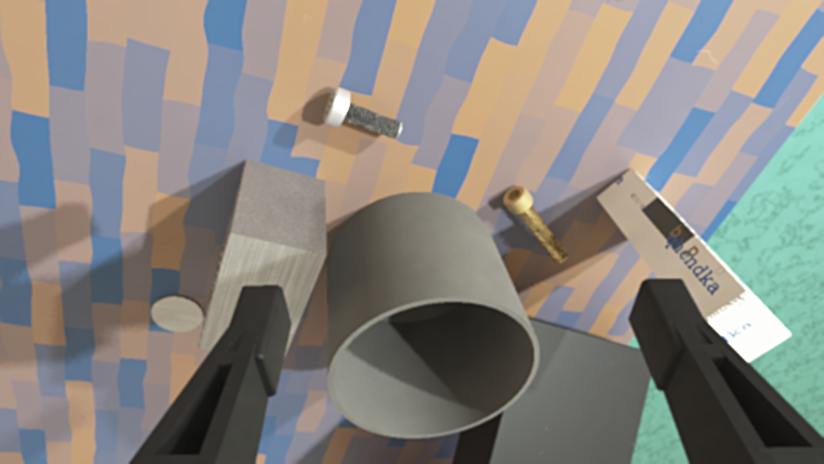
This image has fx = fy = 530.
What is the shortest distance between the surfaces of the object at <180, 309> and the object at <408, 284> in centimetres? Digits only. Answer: 6.8
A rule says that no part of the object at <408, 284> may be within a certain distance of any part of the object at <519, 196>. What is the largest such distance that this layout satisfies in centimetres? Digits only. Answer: 1.4
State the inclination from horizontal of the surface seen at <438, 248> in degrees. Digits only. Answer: 89
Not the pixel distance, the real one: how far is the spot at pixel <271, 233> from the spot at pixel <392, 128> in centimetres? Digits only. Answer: 6.6
